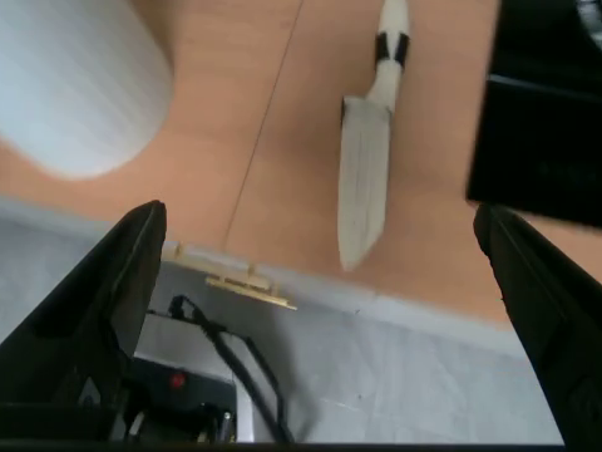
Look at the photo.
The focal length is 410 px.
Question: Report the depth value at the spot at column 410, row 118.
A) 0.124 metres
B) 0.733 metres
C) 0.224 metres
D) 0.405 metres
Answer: D)

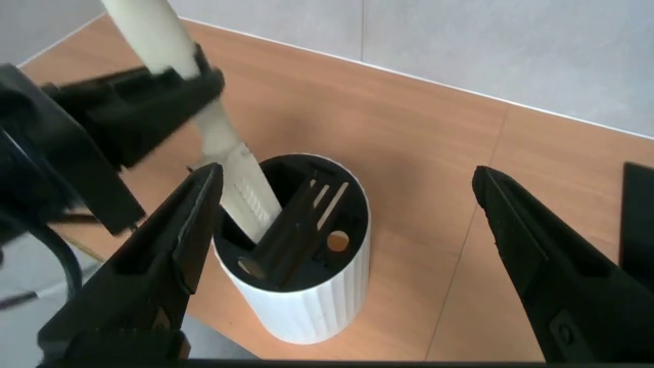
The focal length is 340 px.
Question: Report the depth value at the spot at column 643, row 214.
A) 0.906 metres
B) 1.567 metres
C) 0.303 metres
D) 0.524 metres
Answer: D)

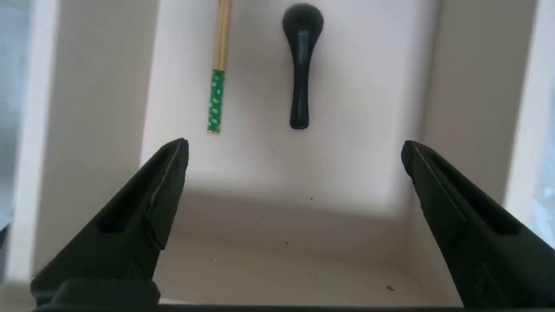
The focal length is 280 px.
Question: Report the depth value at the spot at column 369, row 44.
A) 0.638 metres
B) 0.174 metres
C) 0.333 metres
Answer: C)

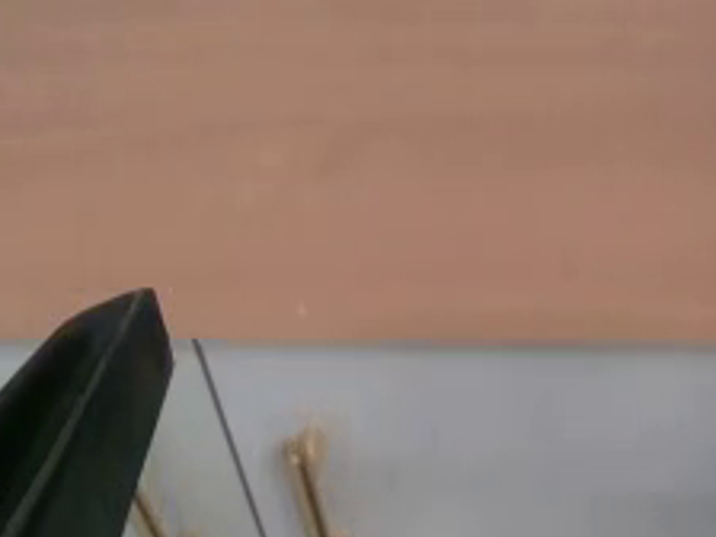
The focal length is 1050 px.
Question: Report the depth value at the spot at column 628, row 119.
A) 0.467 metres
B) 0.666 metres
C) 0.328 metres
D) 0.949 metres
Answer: A)

